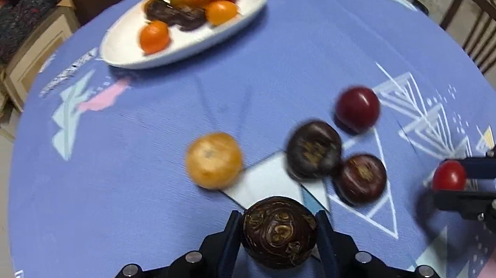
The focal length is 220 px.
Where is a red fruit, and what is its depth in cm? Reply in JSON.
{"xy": [449, 175], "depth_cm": 11.6}
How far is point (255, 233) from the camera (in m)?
0.102
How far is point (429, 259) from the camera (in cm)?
13.8
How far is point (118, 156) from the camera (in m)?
0.172
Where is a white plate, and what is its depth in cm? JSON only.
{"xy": [121, 51], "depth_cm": 21.7}
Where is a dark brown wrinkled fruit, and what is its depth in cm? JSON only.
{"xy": [279, 228], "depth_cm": 10.1}
